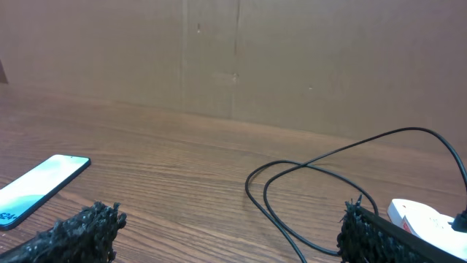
Query: what correction lines the end effector up with the white power strip? horizontal and vertical
a: left by 23.3 centimeters, up by 14.1 centimeters b: left by 23.3 centimeters, down by 14.1 centimeters c: right by 23.3 centimeters, up by 14.1 centimeters d: right by 23.3 centimeters, down by 14.1 centimeters
Result: d: right by 23.3 centimeters, down by 14.1 centimeters
Query: How far must I push the gripper forward so the fingertips line up with the white power strip?
a: 11.3 centimeters b: 22.1 centimeters
Result: a: 11.3 centimeters
Query: 30 centimeters forward along the gripper axis — would that still leave it short of the phone?
a: Yes b: No
Result: b: No
Query: Give the lateral move that would center the gripper on the phone.
a: right by 30.1 centimeters b: left by 30.1 centimeters
Result: b: left by 30.1 centimeters
